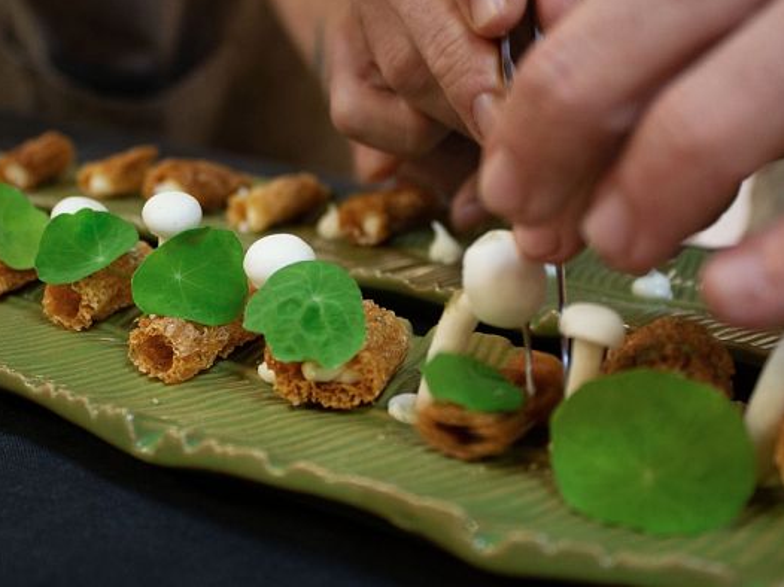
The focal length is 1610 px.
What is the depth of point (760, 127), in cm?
30.7
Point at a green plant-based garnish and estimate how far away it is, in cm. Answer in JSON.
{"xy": [653, 453], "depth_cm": 33.0}
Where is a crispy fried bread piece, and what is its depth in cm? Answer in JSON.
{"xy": [494, 425], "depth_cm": 35.0}
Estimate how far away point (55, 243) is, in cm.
43.0
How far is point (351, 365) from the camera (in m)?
0.38
